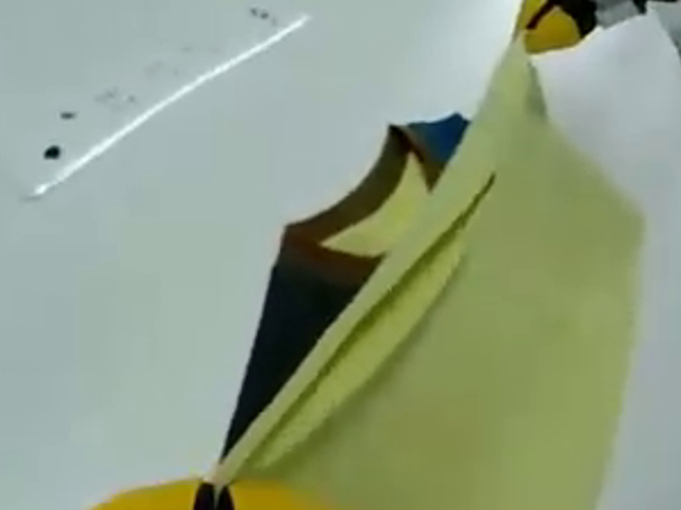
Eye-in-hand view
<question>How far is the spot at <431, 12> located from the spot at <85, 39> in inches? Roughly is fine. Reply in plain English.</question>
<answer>14 in or so.</answer>
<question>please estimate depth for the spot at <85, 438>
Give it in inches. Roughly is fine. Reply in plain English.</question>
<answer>Approximately 6 in.</answer>
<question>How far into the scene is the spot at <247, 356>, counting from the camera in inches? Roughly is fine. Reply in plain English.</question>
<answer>About 8 in.</answer>
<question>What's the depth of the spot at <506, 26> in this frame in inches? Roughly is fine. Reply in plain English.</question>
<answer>Roughly 21 in from the viewpoint.</answer>
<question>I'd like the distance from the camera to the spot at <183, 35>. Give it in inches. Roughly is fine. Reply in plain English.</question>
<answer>The camera is 13 in from the spot at <183, 35>.</answer>
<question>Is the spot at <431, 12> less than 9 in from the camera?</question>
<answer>Nope.</answer>
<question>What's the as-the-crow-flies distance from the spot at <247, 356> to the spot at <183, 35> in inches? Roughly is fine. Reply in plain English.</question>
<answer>My estimate is 10 in.</answer>
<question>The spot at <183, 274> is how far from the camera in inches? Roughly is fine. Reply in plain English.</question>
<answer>9 in.</answer>
